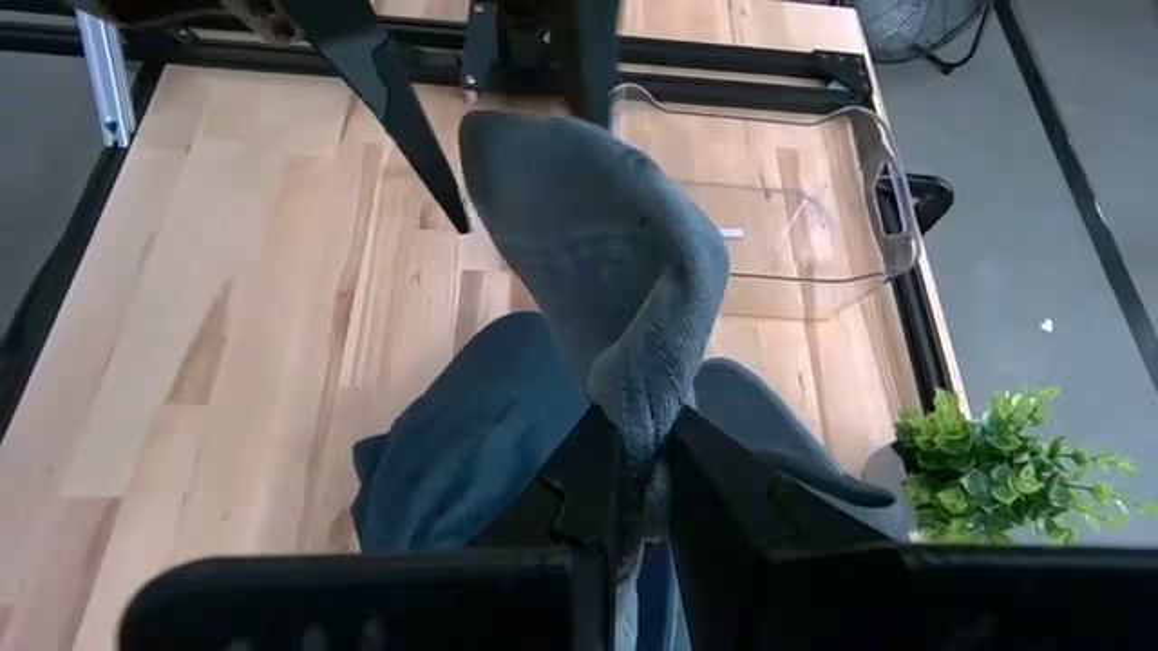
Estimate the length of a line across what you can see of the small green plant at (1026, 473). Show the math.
True size ~ 8.1 cm
Edges: (1025, 391), (1027, 527)
Apparent size = sqrt((1027 - 1025)**2 + (527 - 391)**2) = 136 px
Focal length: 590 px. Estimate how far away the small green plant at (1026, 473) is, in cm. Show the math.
Depth = focal length * true size / apparent size = 590 * 8.1 / 136 = 35.1 cm
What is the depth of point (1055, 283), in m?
1.658
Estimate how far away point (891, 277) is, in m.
0.531
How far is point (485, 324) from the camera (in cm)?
50.4
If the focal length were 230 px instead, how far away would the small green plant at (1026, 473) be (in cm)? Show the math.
Depth = focal length * true size / apparent size = 230 * 8.1 / 136 = 13.7 cm
